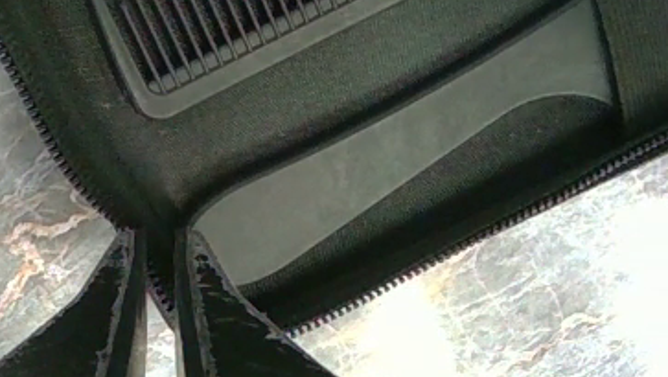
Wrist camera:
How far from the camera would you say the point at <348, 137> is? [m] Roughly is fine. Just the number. 0.15
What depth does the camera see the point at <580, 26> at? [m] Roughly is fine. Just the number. 0.16
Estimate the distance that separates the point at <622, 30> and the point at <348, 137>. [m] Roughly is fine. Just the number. 0.06
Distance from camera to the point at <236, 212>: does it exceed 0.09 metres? Yep
